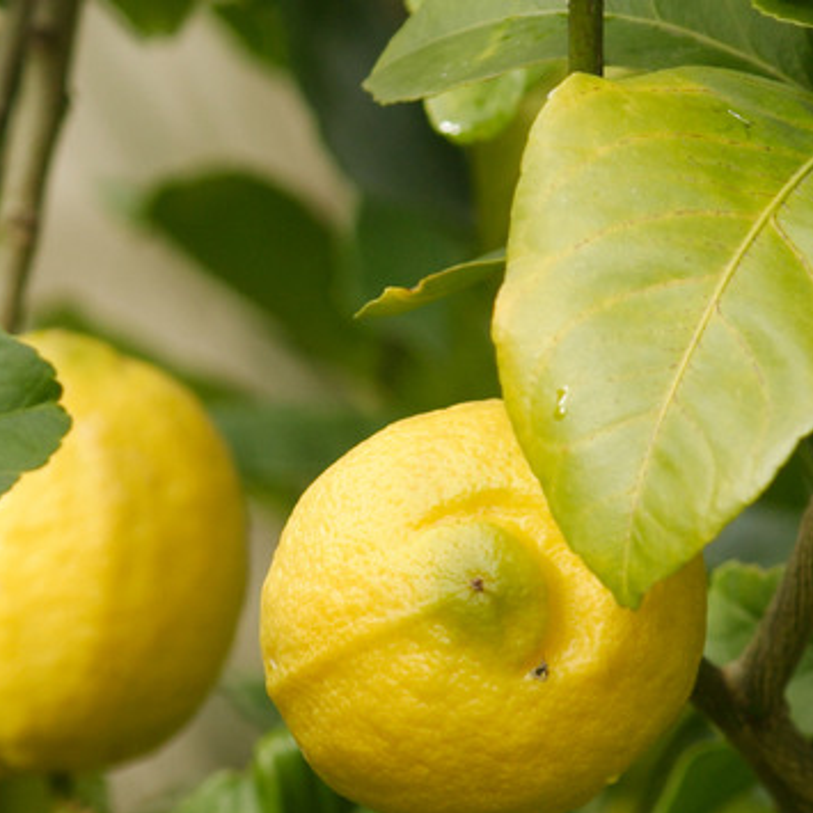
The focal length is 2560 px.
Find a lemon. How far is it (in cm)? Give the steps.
Location: (463, 635)
Edges: (298, 502), (628, 763)
Span in the image = √((628 - 298)² + (763 - 502)²) = 421 px
Physical span ≈ 6.0 cm
Depth = focal length × physical span / span in the image = 2560 × 6.0 / 421 = 36.5 cm
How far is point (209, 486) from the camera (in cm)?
54.9
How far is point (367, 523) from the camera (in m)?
0.36
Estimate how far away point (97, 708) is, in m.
0.54
